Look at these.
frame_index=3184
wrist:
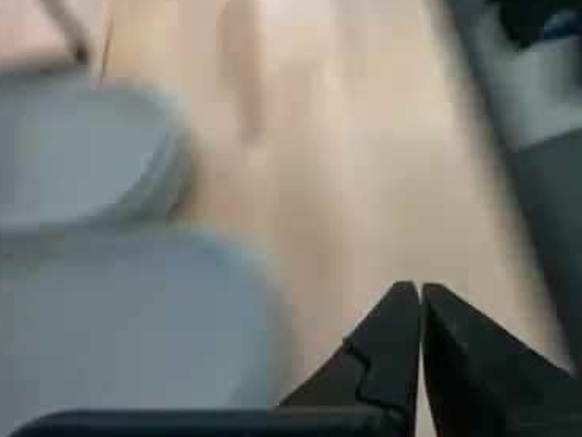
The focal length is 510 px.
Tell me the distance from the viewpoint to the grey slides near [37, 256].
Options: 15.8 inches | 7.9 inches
7.9 inches

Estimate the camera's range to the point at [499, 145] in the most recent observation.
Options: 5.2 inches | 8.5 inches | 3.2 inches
8.5 inches

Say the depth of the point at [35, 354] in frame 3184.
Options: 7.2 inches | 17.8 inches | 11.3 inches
7.2 inches

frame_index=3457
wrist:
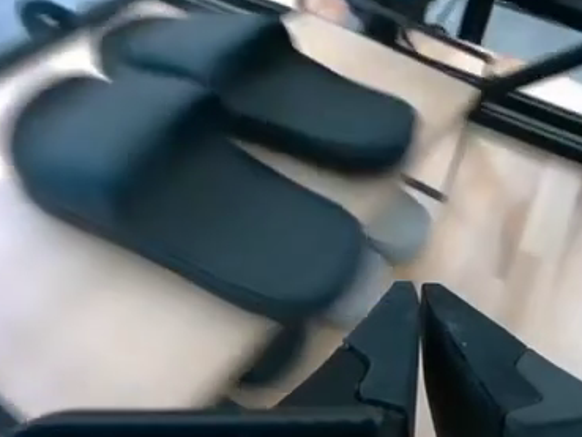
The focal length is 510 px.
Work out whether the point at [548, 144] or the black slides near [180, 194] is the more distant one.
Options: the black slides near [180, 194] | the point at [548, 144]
the point at [548, 144]

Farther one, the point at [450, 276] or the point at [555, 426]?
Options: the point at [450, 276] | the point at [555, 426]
the point at [450, 276]

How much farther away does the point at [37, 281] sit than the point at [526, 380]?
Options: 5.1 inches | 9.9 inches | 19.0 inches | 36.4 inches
9.9 inches

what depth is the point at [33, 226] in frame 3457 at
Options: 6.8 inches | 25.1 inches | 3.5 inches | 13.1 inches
13.1 inches

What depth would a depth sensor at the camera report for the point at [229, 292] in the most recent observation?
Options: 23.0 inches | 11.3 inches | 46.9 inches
11.3 inches

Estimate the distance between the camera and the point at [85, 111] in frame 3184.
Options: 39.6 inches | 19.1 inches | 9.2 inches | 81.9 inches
9.2 inches

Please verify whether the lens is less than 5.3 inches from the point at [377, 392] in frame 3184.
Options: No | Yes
Yes

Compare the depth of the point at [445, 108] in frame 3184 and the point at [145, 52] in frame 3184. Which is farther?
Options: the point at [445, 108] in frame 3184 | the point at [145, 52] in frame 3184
the point at [145, 52] in frame 3184

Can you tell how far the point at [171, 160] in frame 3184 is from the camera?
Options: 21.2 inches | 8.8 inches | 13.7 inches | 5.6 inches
8.8 inches

